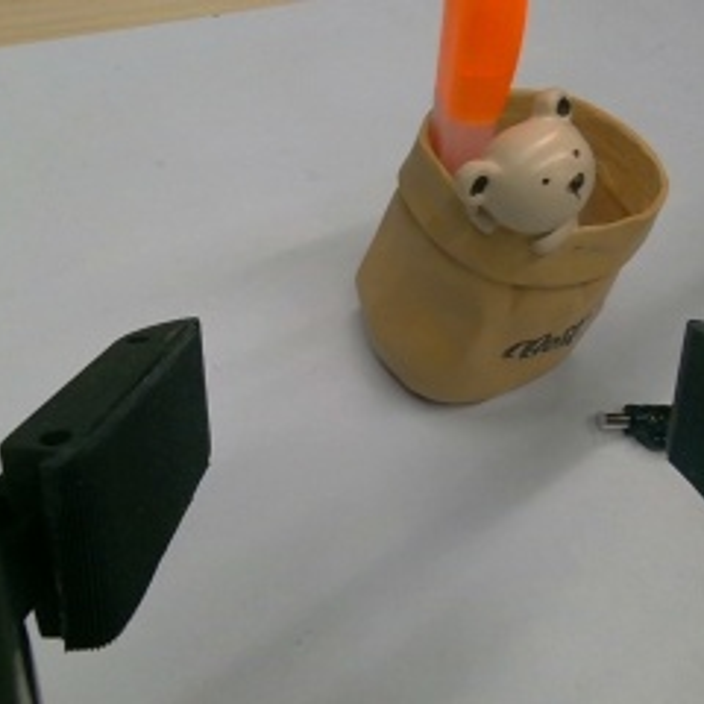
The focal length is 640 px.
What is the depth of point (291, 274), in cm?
24.3
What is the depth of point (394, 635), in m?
0.17
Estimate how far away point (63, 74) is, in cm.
29.7
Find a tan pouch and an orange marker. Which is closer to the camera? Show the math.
Tan pouch: at (479, 306), depth ~ 17.9 cm
Orange marker: at (470, 80), depth ~ 15.4 cm
Compare the depths: 15.4 < 17.9
Closer to the camera: orange marker
